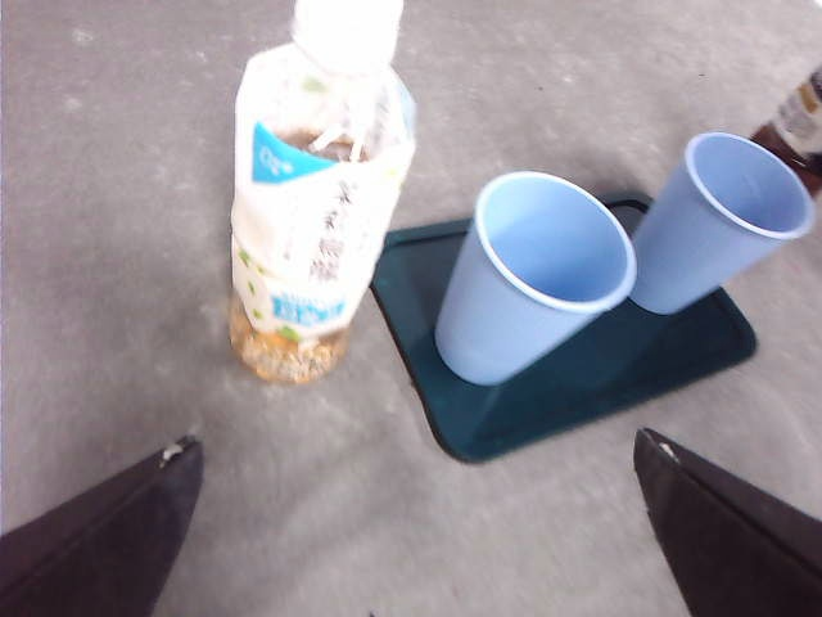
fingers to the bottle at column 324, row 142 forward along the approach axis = 9.3 cm
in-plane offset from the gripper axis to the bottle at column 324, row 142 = left 3.3 cm and up 5.5 cm
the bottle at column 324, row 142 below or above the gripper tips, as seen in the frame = above
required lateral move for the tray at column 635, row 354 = right
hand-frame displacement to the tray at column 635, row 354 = right 14.9 cm, down 10.2 cm and forward 26.8 cm
